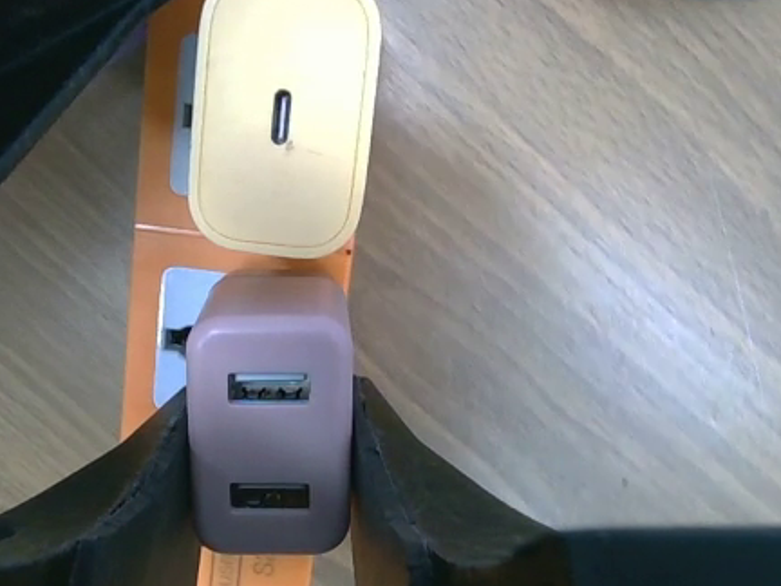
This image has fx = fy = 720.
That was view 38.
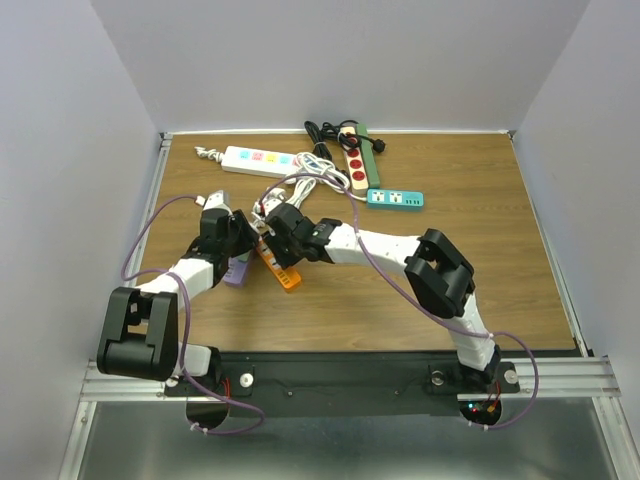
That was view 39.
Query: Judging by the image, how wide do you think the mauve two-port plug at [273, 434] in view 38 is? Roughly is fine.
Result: Approx. 3 centimetres.
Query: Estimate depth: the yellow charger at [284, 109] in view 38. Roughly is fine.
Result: Approx. 11 centimetres.
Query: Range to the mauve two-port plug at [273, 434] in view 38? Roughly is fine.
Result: Approx. 12 centimetres.
